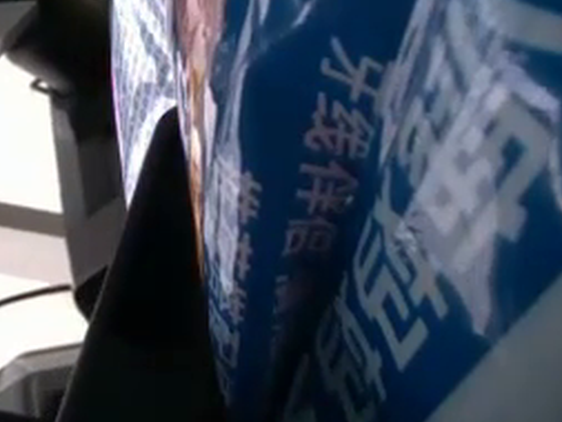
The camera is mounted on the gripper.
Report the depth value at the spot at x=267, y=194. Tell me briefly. Somewhere near 65 millimeters.
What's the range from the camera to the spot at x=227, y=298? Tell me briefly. About 69 millimeters.
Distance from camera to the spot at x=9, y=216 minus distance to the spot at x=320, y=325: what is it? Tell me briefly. The spot at x=9, y=216 is 1555 millimeters farther back.
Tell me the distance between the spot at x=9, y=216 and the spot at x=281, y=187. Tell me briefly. About 1687 millimeters, straight-line.
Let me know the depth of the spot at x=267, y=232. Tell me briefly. 66 millimeters or so.
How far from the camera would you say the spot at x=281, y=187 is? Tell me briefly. The spot at x=281, y=187 sits about 65 millimeters away.
